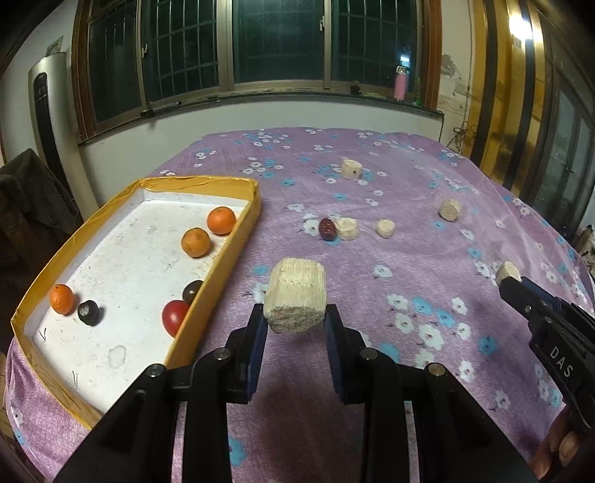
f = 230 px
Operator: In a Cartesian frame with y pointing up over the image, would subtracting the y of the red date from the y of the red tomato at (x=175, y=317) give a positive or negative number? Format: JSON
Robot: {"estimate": "negative"}
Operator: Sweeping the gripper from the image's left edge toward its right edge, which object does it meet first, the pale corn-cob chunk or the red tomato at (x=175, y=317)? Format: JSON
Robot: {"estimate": "the red tomato"}
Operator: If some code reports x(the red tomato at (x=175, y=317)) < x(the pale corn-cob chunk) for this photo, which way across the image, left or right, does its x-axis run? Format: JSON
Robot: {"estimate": "right"}
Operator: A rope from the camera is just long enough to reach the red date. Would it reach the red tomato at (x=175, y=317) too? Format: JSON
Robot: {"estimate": "yes"}
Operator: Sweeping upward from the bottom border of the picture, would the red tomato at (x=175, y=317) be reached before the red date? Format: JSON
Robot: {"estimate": "yes"}
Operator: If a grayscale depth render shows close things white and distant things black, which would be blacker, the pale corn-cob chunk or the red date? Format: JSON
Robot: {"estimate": "the red date"}
